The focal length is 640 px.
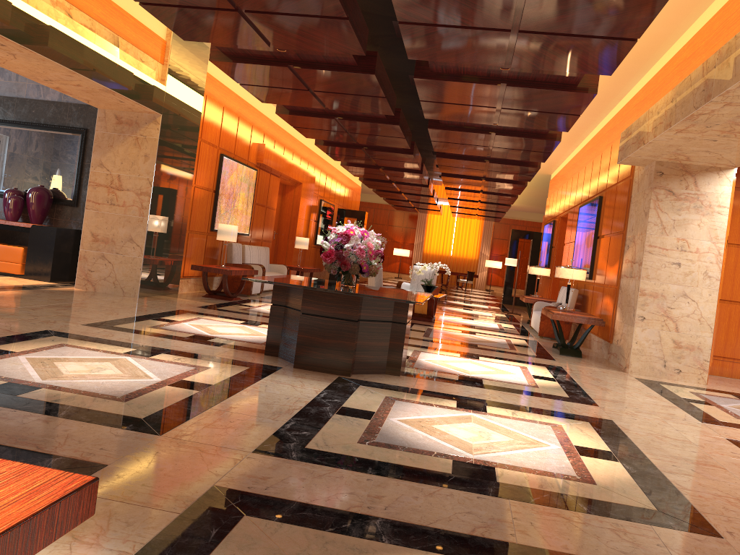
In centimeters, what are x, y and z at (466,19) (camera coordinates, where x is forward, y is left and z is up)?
(571, -86, 208)

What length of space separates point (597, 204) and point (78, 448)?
32.3ft

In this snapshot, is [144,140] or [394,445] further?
[144,140]

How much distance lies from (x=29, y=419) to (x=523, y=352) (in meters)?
6.85

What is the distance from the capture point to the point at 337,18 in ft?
20.1

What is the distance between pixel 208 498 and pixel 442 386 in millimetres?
3346

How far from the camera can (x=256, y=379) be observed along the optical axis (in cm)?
502

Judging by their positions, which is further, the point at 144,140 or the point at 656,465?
the point at 144,140

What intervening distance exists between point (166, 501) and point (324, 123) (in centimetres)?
936

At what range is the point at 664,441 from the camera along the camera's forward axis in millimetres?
4712

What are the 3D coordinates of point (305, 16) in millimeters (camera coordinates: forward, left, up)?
(6182, 624, 2275)

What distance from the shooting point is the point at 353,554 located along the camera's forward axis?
2337 millimetres

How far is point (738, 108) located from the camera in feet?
18.0

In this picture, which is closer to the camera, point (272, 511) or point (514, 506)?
point (272, 511)

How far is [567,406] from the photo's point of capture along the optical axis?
5554 mm

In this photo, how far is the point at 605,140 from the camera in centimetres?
1150

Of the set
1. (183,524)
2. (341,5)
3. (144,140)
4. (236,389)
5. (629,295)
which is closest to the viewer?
(183,524)

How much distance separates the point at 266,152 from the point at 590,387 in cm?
936

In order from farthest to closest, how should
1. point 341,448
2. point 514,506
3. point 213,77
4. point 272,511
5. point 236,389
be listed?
point 213,77 → point 236,389 → point 341,448 → point 514,506 → point 272,511

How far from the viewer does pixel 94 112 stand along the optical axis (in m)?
10.8

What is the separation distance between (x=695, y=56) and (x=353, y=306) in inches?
188

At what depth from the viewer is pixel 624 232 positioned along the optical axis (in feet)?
30.2

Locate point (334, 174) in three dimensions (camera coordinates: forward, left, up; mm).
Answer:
(21840, 1195, 2639)
